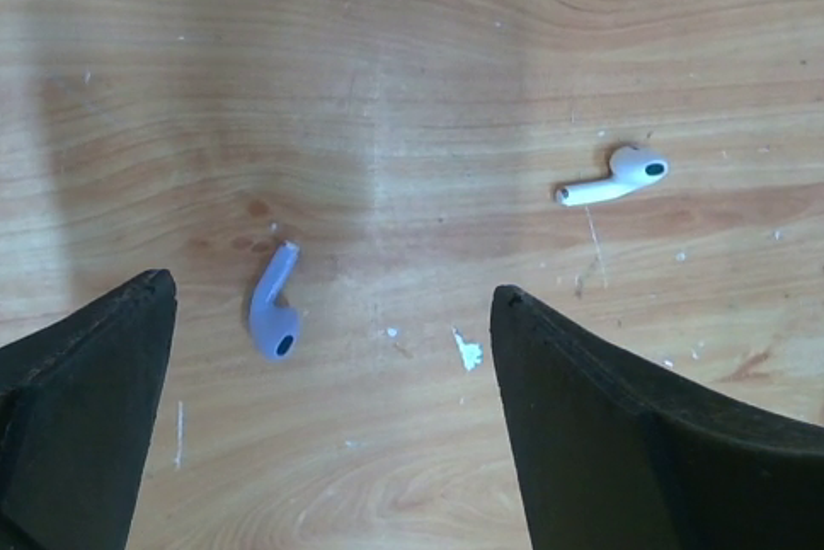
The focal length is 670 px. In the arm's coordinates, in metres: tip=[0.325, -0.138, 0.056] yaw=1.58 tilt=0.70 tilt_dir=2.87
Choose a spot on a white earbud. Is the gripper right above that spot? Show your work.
White earbud: pixel (635, 167)
Going straight down, the gripper lands at: (295, 247)
Offset right in the image ≈ 0.100 m
Offset up in the image ≈ 0.023 m
Image right, in the arm's axes = (cos(yaw), sin(yaw)) = (cos(1.58), sin(1.58)) = (-0.009, 1.000)
Image up, in the arm's axes = (-sin(yaw), cos(yaw)) = (-1.000, -0.009)
Move = offset right × image right + offset up × image up = 0.100 × (-0.009, 1.000) + 0.023 × (-1.000, -0.009) = (-0.024, 0.100) m
Target = tip + move = (0.325, -0.138) + (-0.024, 0.100) = (0.301, -0.038) m
Distance to move = √((-0.024)² + 0.100²) = 0.103 m
Lined up (within 0.02 m)? 0.103 ≥ 0.02, so no
